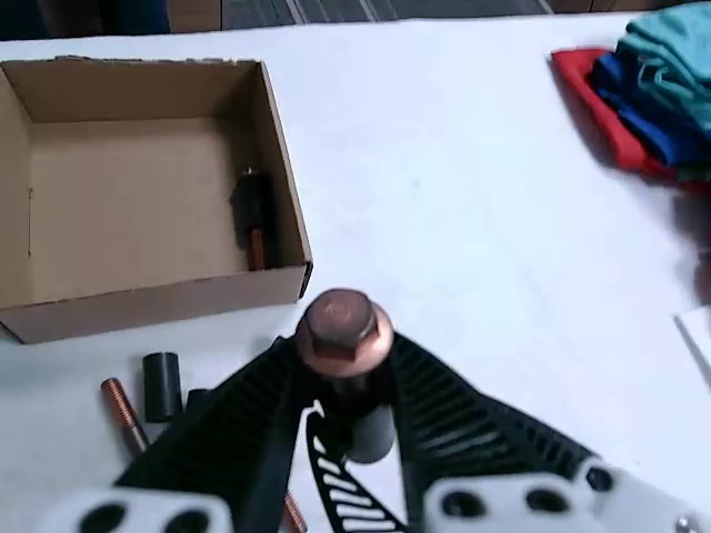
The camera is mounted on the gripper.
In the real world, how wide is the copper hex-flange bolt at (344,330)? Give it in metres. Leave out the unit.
0.020
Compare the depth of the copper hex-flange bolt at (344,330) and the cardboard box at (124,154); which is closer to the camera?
copper hex-flange bolt
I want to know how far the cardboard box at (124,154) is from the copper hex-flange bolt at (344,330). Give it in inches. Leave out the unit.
11.0
